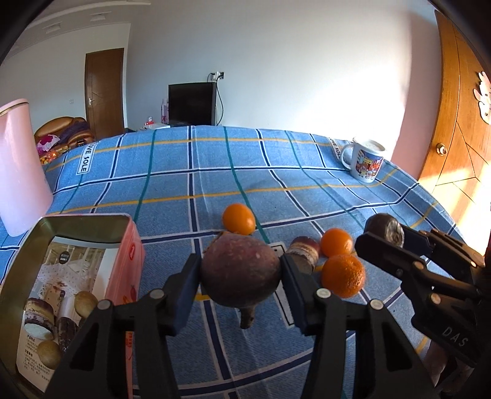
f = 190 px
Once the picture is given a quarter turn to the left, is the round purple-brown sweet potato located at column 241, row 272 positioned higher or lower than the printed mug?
lower
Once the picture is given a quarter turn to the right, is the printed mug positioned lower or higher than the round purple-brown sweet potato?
lower
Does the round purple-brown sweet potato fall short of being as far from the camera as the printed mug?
yes
